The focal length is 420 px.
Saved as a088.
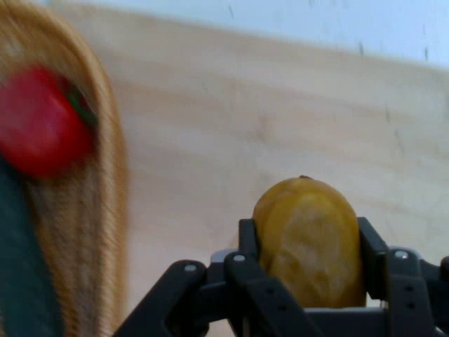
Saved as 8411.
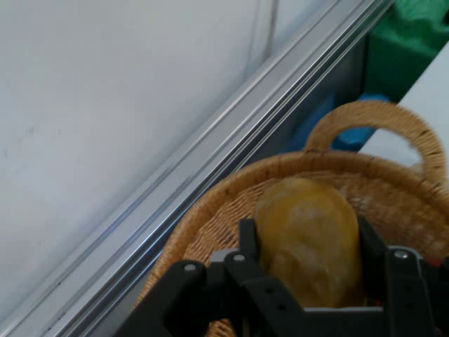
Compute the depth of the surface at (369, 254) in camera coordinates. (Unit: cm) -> 15.1 centimeters or so.
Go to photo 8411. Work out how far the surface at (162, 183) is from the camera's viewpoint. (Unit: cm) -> Maybe 51.3 centimeters.
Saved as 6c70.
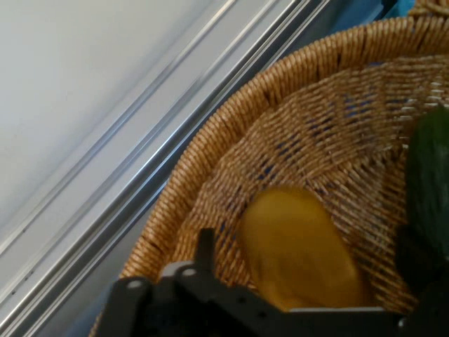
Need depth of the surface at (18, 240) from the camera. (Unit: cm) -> Approximately 33.7 centimeters.
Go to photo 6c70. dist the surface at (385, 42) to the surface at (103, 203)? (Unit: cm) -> approx 22.8 centimeters
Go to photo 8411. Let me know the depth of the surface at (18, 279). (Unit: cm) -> That's 46.3 centimeters.
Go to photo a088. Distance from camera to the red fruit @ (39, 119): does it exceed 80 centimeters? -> Nope
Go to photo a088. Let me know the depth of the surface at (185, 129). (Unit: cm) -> 36.0 centimeters or so.
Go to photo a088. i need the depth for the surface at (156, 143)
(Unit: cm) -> I'd estimate 36.0 centimeters.
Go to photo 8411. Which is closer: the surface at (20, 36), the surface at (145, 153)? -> The surface at (20, 36) sits closer.
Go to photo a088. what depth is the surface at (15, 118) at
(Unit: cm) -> 30.6 centimeters.
